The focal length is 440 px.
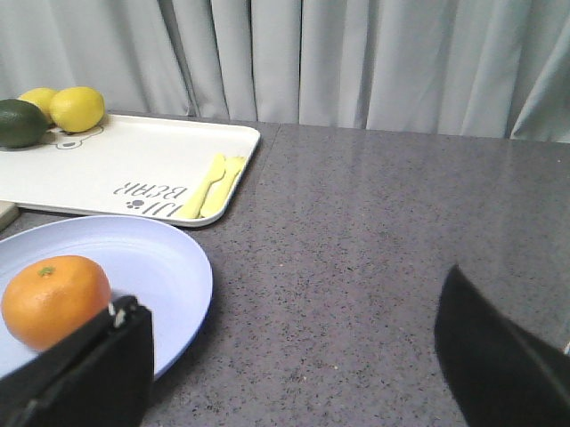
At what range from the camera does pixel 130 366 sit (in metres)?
0.10

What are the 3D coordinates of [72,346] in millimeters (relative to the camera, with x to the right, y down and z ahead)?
(-41, 28, 87)

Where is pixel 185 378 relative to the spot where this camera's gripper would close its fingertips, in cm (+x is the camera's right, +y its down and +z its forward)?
(-7.4, 9.7, 20.9)

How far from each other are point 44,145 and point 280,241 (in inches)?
15.92

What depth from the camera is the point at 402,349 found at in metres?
0.35

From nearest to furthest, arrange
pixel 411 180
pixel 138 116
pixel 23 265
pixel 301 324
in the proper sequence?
pixel 301 324 < pixel 23 265 < pixel 411 180 < pixel 138 116

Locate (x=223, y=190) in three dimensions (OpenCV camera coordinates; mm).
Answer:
(-72, -15, 531)

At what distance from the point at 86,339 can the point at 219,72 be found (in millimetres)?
675

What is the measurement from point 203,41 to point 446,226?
45.6 centimetres

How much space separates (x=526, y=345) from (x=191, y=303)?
1.036 ft

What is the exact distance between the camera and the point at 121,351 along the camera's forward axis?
9.9 centimetres

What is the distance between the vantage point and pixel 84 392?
0.274ft

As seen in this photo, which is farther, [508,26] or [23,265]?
[508,26]

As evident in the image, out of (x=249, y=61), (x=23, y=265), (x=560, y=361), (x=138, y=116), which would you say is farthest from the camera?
(x=138, y=116)

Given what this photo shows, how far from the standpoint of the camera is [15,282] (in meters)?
0.32

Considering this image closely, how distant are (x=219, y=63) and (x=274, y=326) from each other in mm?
485

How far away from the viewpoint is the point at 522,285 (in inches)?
16.35

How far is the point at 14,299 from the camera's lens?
0.31 m

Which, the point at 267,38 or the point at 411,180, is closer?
the point at 411,180

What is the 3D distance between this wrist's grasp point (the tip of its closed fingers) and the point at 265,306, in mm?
277

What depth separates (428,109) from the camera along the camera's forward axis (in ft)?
2.28

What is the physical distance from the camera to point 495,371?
8.7cm

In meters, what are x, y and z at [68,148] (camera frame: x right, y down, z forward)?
(-0.306, -0.079, 0.633)

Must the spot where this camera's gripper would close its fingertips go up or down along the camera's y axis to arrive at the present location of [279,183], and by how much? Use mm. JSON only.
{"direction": "up", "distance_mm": 57}

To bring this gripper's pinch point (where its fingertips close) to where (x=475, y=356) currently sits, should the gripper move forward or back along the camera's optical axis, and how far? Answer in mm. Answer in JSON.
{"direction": "back", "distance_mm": 22}

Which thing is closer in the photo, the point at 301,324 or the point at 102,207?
the point at 301,324

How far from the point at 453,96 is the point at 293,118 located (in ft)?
0.83
